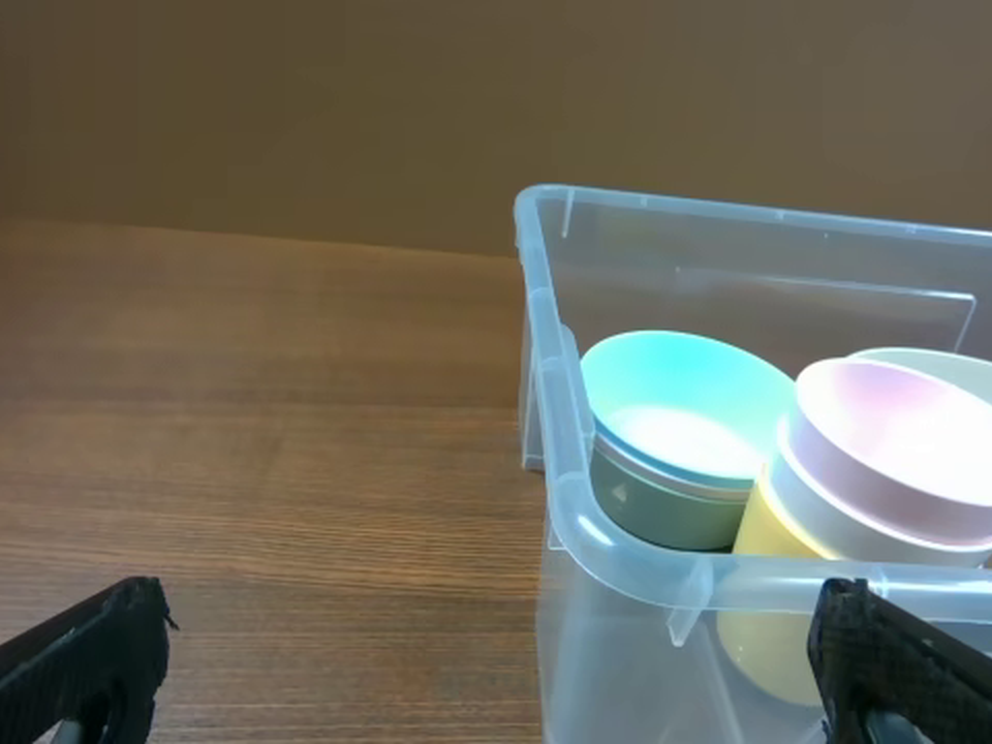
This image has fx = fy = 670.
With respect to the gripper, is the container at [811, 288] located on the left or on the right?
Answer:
Right
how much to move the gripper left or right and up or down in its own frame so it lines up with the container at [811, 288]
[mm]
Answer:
Right: 191 mm, down: 58 mm
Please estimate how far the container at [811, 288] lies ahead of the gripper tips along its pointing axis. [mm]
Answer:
Approximately 313 mm
